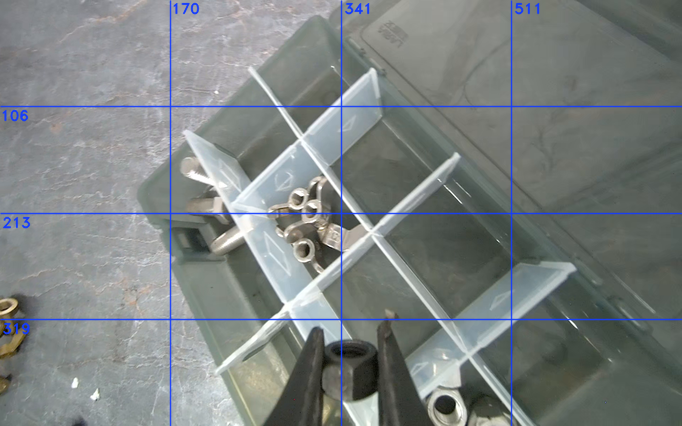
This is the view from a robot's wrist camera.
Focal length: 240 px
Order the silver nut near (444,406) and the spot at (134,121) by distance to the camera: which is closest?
the silver nut near (444,406)
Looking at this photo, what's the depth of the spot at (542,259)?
approximately 0.138 meters
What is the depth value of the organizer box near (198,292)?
approximately 0.174 meters
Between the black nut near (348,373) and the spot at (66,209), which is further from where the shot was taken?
the spot at (66,209)
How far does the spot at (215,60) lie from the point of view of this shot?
approximately 0.270 meters
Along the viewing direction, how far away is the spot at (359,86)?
approximately 0.157 meters
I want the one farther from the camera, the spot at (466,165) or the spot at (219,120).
the spot at (219,120)
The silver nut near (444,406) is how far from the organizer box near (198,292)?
approximately 0.185 meters
